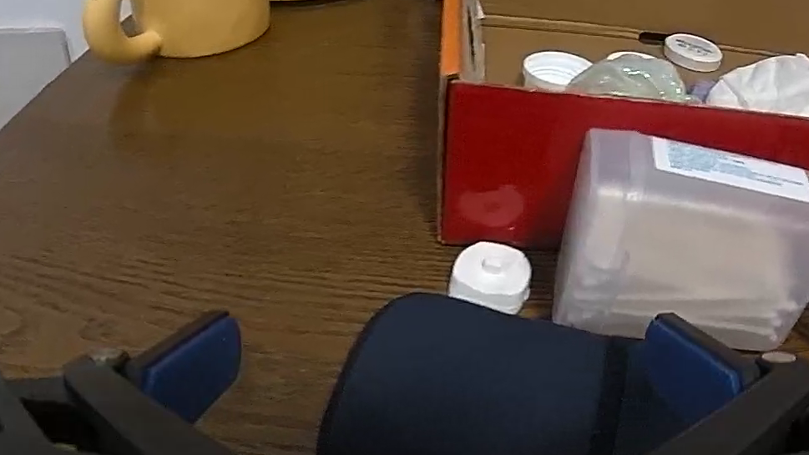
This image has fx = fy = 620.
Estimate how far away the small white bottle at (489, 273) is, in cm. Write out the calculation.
True size: about 2.7 cm
Edge pixels: (454, 263), (529, 286)
Apparent size = sqrt((529 - 454)^2 + (286 - 263)^2) = 78 px
Distance = focal length * true size / apparent size = 620 * 2.7 / 78 = 21.5 cm
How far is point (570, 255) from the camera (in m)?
0.18
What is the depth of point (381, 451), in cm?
14.2
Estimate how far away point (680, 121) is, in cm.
19.2
